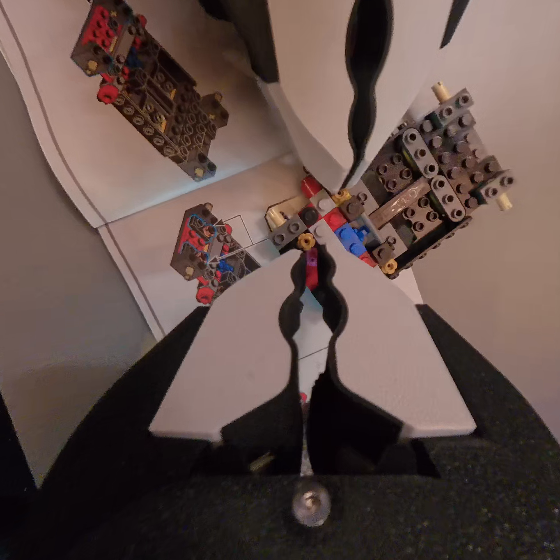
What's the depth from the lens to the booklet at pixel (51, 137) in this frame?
roughly 14.9 cm
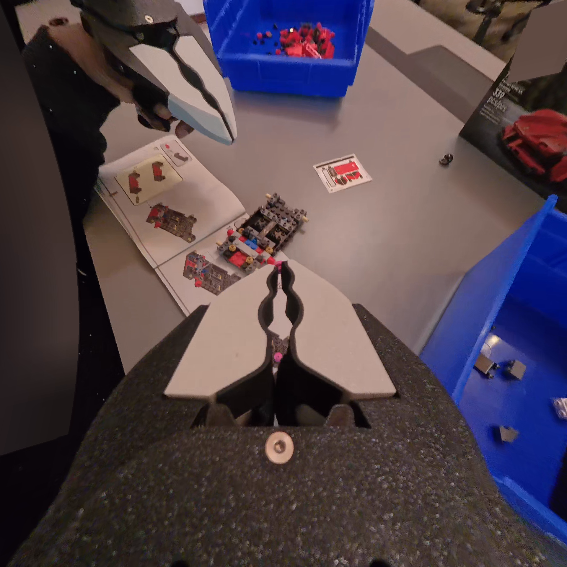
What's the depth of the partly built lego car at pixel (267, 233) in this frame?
roughly 27.8 cm
